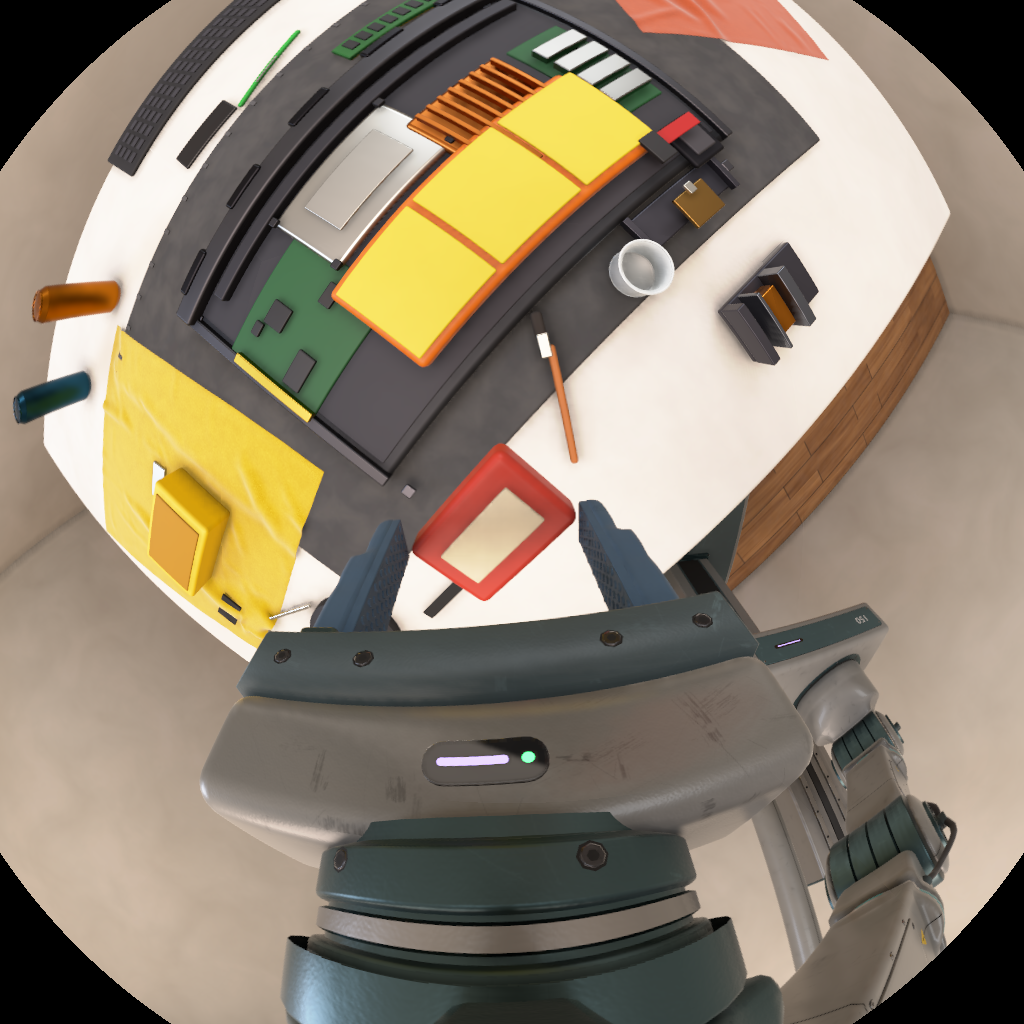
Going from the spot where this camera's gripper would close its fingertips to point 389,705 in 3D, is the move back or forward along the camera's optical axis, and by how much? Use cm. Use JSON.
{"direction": "back", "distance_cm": 10.4}

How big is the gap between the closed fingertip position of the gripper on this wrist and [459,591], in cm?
42.7

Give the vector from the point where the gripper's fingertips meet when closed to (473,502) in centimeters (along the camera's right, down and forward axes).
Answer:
(-0.7, -1.2, -1.2)

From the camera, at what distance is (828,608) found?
3.430 ft

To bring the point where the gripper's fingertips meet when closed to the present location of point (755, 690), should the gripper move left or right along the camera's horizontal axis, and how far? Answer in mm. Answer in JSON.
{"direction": "right", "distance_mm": 52}

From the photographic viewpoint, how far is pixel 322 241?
0.313 meters

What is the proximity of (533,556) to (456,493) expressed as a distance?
0.143 feet

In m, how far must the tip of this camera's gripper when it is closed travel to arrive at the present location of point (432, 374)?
0.304

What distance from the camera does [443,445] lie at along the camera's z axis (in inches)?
18.31

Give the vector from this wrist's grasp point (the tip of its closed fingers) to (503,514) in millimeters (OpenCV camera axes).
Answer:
(6, -7, -12)

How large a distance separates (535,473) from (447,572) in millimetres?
60

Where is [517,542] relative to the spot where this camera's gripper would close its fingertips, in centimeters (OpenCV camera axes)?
(1.2, 0.5, -0.6)

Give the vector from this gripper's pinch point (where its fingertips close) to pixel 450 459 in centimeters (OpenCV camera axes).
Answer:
(-7.1, -7.6, 31.0)

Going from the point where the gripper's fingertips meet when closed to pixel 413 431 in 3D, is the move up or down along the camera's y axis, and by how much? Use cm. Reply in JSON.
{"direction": "up", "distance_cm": 10.6}

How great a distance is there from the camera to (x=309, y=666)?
65 mm

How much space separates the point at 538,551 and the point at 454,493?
45 mm

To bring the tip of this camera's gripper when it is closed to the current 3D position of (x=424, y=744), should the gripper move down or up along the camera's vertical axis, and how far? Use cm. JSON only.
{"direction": "down", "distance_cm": 2.9}

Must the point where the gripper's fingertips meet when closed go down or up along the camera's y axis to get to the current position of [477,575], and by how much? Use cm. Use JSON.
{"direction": "down", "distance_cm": 2.1}

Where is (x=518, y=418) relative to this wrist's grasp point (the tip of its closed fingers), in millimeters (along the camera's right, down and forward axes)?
(17, -124, 287)

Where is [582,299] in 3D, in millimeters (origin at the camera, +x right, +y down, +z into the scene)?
(84, -252, 385)
